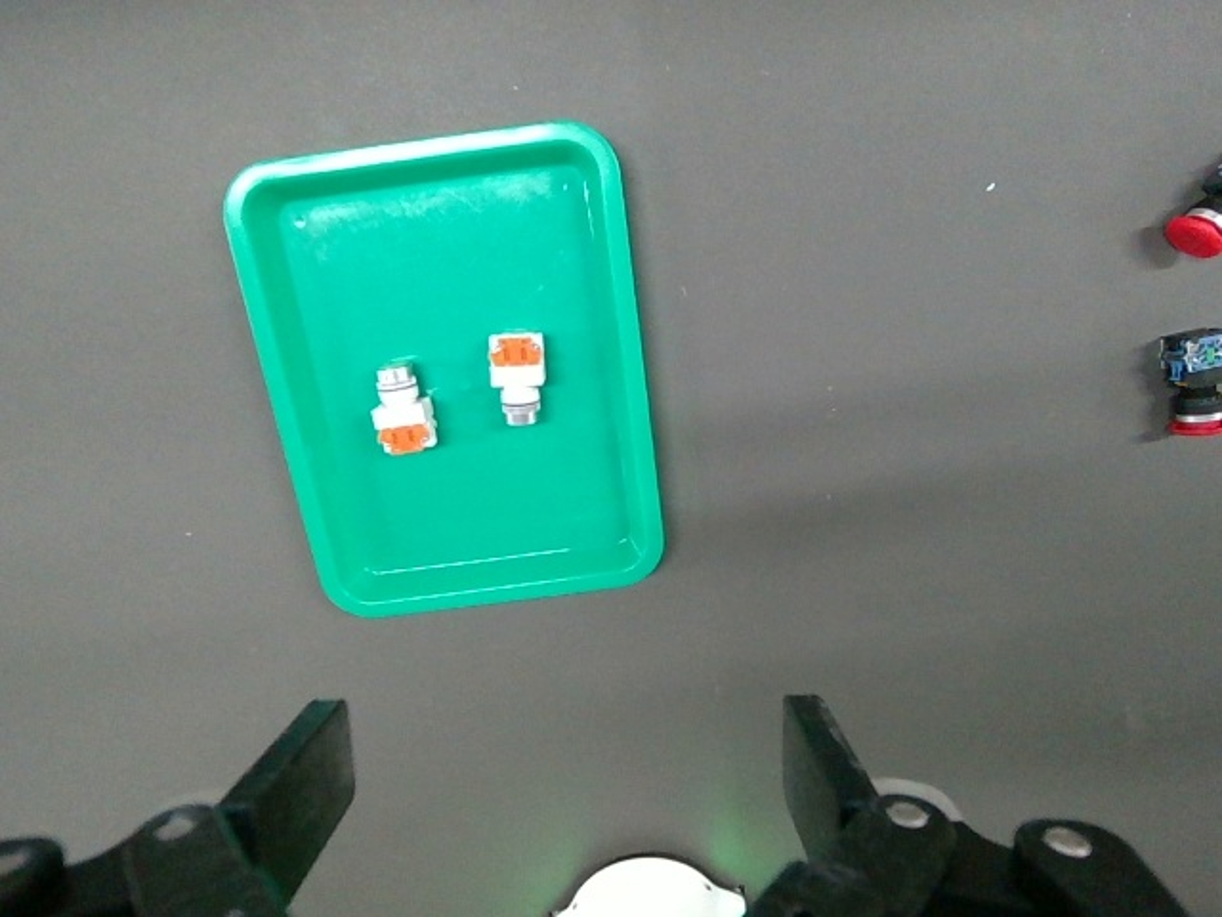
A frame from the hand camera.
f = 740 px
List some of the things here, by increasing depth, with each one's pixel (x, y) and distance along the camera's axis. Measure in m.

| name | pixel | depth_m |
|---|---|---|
| white orange plastic connector | [518, 363] | 0.517 |
| green plastic tray | [348, 264] | 0.523 |
| white orange plastic connector | [403, 423] | 0.528 |

